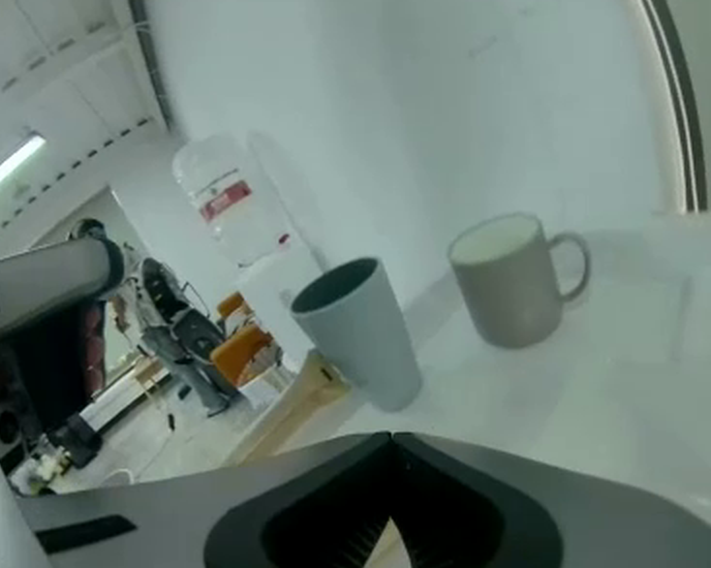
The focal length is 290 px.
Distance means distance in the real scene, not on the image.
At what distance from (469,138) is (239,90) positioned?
86.7 cm

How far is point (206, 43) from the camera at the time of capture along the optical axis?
843 mm

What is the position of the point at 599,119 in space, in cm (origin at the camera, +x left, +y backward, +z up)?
(-20.1, -17.6, 14.2)

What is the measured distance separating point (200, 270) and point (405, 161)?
3758mm

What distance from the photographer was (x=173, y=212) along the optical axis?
3370mm

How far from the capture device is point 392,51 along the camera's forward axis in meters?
0.313

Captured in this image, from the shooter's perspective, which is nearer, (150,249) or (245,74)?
(245,74)

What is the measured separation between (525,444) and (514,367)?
69 mm

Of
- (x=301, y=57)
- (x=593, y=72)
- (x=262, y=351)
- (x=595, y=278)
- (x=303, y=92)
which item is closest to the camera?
(x=593, y=72)

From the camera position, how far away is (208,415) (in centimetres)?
223.2

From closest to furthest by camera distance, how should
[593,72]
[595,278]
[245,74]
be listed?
[593,72]
[595,278]
[245,74]

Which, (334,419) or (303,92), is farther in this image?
(303,92)

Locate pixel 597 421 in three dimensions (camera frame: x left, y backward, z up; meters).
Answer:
(-0.151, -0.138, -0.090)

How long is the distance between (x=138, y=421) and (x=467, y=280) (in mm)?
4191

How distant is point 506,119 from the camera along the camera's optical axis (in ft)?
0.827

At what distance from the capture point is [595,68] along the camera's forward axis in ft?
0.507

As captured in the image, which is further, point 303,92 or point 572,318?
point 303,92

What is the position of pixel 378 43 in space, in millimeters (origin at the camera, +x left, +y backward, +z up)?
(-21, -322, 316)

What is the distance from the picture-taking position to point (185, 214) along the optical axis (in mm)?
3413

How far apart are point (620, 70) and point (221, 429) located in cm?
250.7

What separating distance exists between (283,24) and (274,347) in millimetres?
1333

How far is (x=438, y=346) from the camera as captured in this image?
284 mm

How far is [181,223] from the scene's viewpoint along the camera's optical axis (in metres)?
3.419
